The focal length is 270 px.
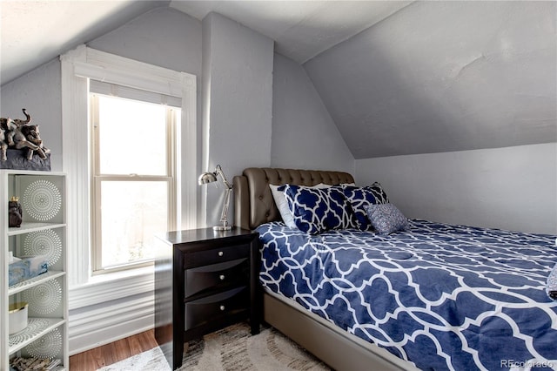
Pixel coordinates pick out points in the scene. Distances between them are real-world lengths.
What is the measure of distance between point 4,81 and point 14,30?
57cm

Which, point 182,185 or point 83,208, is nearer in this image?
point 83,208

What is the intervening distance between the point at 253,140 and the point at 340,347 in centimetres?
177

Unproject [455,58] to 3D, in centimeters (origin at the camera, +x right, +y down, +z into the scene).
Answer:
(141, -101, 216)

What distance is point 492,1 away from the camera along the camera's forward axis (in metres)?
1.79

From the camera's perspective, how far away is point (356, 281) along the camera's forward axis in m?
1.36

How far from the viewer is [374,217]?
2.12m

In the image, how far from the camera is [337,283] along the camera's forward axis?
4.77 ft

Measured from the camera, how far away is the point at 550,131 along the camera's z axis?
7.17 feet

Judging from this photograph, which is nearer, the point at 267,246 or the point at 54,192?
the point at 54,192

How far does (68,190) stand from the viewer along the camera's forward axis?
161 centimetres

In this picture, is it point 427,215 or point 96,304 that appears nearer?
point 96,304

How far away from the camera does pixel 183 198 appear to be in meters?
2.27

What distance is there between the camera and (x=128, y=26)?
78.9 inches

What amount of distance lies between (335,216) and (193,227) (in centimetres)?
120

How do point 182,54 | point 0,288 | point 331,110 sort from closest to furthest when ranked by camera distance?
point 0,288 < point 182,54 < point 331,110

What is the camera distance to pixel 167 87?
2146 millimetres

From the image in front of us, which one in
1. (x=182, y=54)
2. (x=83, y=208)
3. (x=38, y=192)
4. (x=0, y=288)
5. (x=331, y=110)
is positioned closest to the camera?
(x=0, y=288)

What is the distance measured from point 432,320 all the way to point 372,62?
2300 mm

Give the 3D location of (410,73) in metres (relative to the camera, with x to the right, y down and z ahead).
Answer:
(1.20, -1.02, 2.46)

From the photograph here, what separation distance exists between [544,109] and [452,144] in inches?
29.5

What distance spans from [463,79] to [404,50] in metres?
0.54

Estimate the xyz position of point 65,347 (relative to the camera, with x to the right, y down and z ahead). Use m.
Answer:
(-1.15, 0.88, 1.47)
